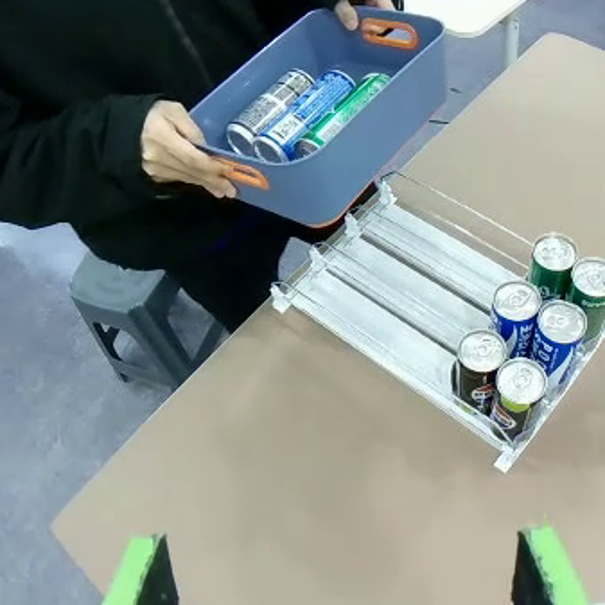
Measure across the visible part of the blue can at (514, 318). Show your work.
Actual span ≈ 4.8 cm
Endpoints: (492, 314), (536, 323)
Span in pixels = √((536 - 492)² + (323 - 314)²) = 45 px
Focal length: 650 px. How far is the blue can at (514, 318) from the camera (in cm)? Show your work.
Depth = focal length × actual span / span in pixels = 650 × 4.8 / 45 = 69.3 cm
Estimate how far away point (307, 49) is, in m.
0.76
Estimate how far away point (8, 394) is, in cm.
191.6
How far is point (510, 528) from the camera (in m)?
0.68
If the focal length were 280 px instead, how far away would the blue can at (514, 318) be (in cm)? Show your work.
Depth = focal length × actual span / span in pixels = 280 × 4.8 / 45 = 29.9 cm
